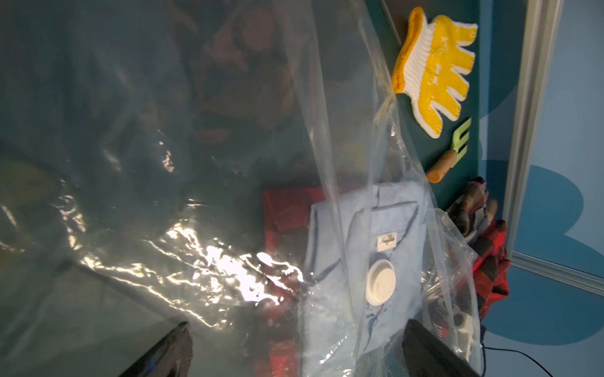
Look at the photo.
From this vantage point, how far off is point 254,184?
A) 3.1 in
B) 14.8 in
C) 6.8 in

C

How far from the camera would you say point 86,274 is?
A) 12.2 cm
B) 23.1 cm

A

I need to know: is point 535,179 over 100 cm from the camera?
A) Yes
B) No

B

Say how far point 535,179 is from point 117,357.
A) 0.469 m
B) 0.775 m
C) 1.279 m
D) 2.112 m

B

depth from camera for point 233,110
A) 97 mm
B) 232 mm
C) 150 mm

C

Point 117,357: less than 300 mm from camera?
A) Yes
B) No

A

